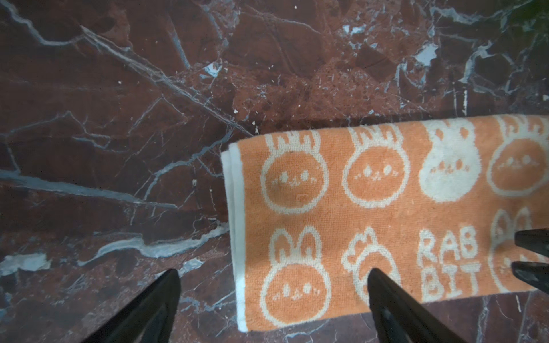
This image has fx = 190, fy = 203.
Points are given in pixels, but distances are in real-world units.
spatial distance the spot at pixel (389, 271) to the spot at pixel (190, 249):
15.3 centimeters
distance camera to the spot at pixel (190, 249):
14.6 centimeters
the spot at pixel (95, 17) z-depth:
13.5 centimeters
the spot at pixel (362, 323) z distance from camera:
16.4 centimeters
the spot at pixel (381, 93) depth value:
15.7 centimeters
